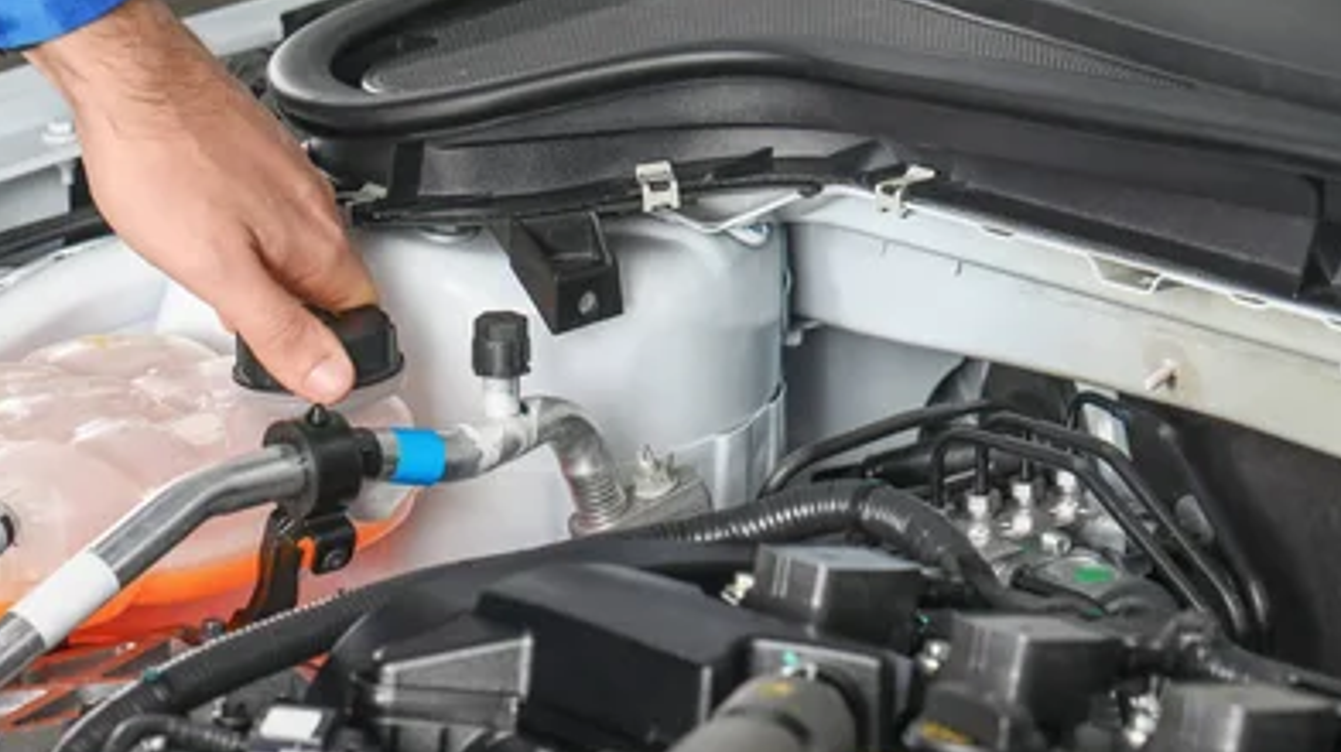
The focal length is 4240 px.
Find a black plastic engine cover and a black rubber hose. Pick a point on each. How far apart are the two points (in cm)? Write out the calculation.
Black plastic engine cover: at (593, 668), depth ≈ 164.0 cm
Black rubber hose: at (487, 572), depth ≈ 178.2 cm
Offset in the image plane ≈ 5.5 cm
Depth offset = 178.2 - 164.0 = 14.2 cm
Total distance = √(offset in the image plane² + depth offset²) = √(5.5² + 14.2²) = 15.2 cm
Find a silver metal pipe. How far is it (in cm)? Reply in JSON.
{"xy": [107, 572], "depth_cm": 183.9}
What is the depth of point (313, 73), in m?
2.128
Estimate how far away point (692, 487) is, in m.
2.072
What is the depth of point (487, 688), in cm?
167.8
